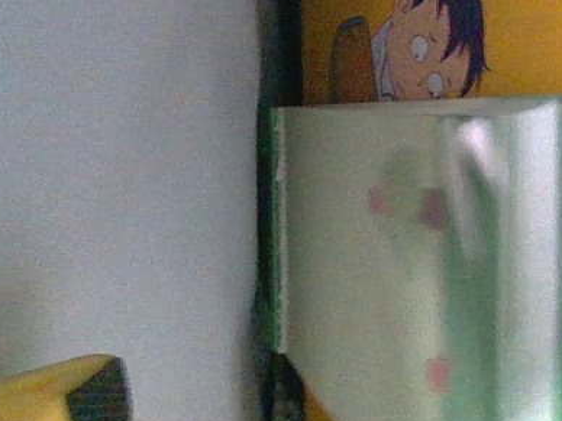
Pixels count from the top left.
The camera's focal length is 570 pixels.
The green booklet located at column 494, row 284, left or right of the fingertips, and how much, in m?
Approximately 0.023 m to the right.
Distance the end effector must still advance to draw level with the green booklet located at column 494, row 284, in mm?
Something like 5 mm.
